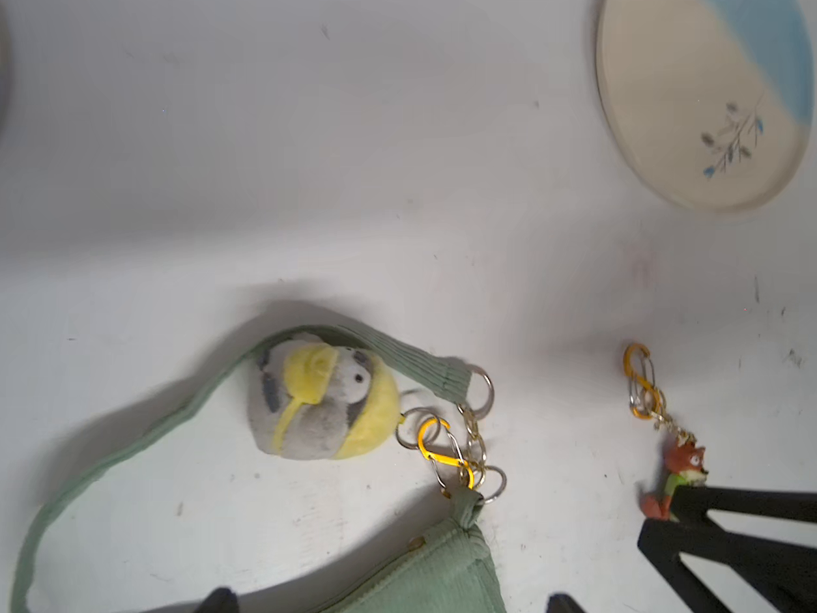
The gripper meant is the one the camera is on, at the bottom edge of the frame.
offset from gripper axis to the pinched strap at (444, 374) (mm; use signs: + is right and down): [31, 46]
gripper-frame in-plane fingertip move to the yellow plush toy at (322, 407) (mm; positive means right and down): [-34, 22]
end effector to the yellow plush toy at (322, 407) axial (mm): 110
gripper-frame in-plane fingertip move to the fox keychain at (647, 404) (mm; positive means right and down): [188, 86]
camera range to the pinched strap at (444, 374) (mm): 282
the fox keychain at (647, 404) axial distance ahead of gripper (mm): 214
